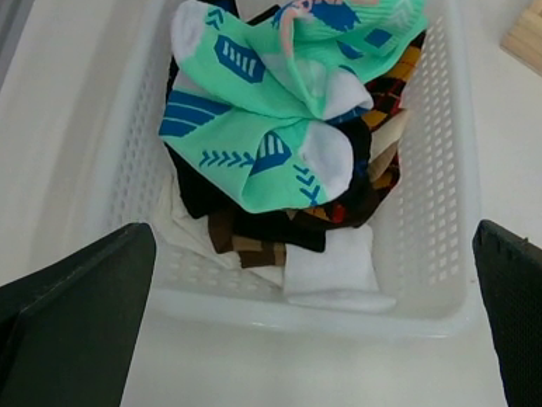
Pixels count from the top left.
1. How should I move, left or right, to get my gripper in line with the basket @ 438,306? Format: JSON
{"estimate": "right"}
2. Given the gripper's current pointing direction, how far ahead of the fingertips is the basket @ 438,306, in m? Format: JSON
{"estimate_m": 0.088}
